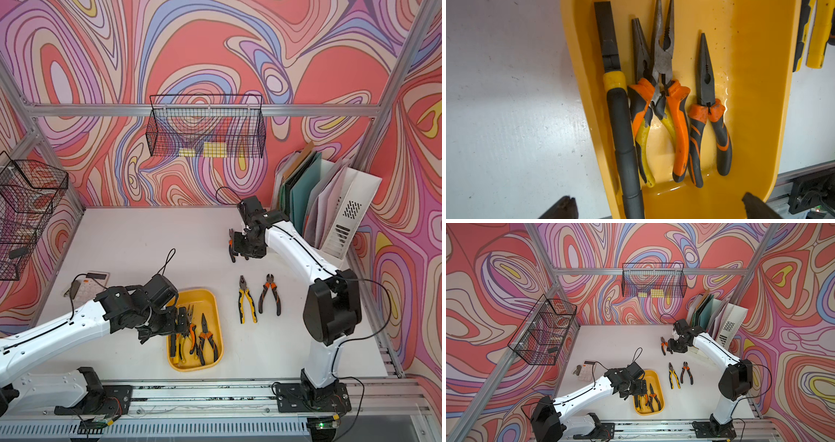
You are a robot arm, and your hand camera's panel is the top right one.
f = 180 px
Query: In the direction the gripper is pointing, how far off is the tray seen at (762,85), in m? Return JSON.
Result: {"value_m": 0.103}
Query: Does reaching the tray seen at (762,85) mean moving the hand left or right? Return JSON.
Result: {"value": "right"}
